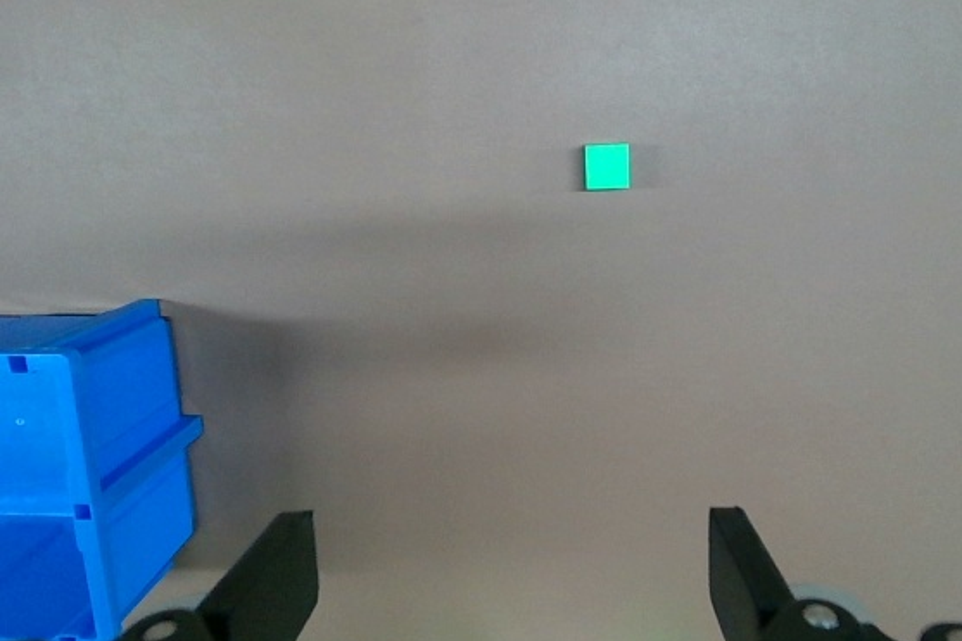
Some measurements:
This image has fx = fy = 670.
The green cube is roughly 1.4 inches across.
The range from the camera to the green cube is 21.6 inches.
